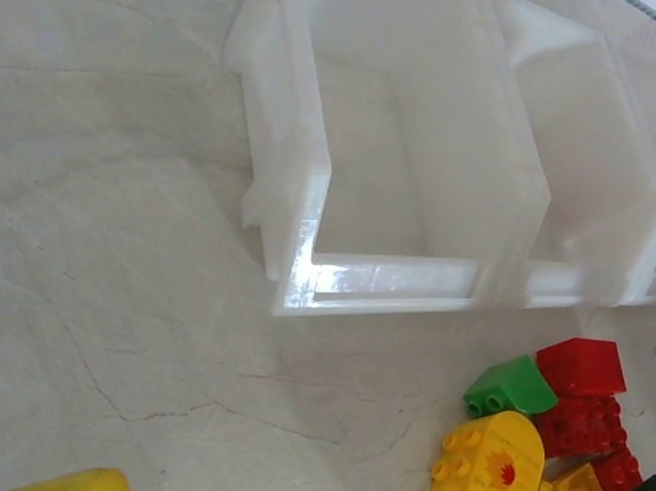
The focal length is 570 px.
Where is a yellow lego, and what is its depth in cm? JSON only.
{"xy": [488, 469], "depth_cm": 26.5}
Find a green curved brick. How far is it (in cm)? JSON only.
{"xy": [514, 384], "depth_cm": 29.4}
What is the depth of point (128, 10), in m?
0.281
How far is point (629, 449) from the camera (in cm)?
34.4
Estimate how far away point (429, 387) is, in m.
0.301
